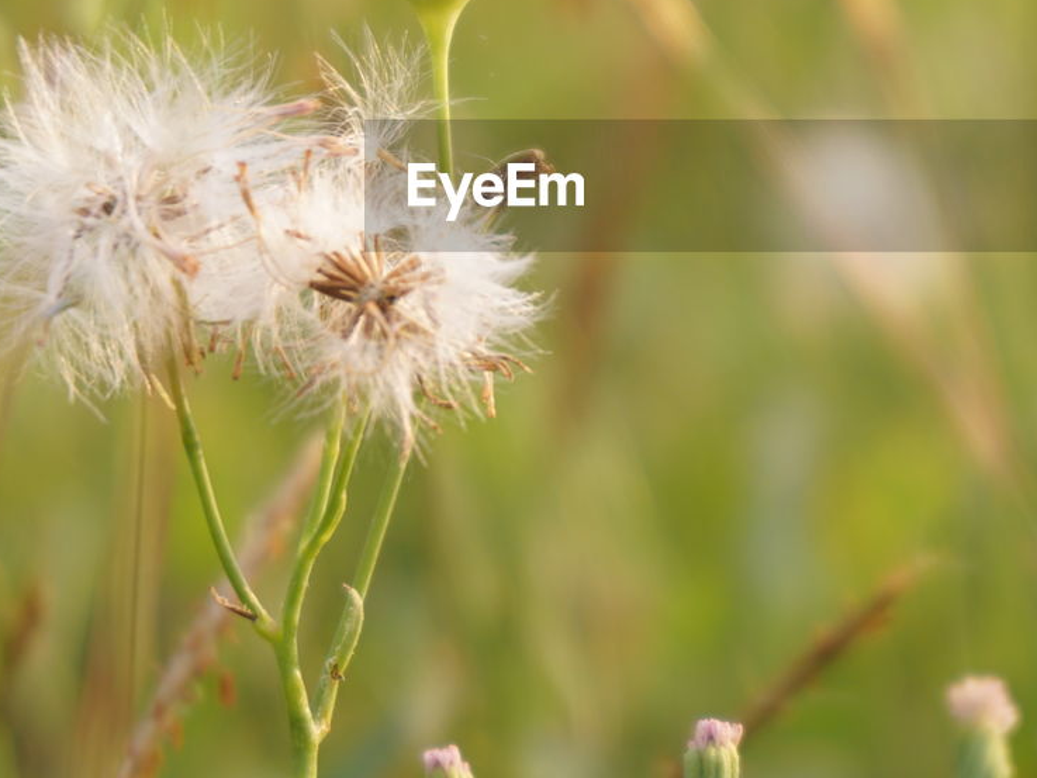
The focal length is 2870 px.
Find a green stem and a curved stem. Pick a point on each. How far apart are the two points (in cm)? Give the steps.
Green stem: pixel (363, 585), depth ≈ 11.9 cm
Curved stem: pixel (298, 591), depth ≈ 11.7 cm
Difference across the image ≈ 0.2 cm
Depth difference = 11.9 - 11.7 = 0.2 cm
Distance = √(difference across the image² + depth difference²) = √(0.2² + 0.2²) = 0.3 cm
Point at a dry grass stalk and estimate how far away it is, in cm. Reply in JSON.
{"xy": [704, 59], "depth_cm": 19.6}
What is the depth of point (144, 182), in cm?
12.5
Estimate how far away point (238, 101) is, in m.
0.127
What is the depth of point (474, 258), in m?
0.124
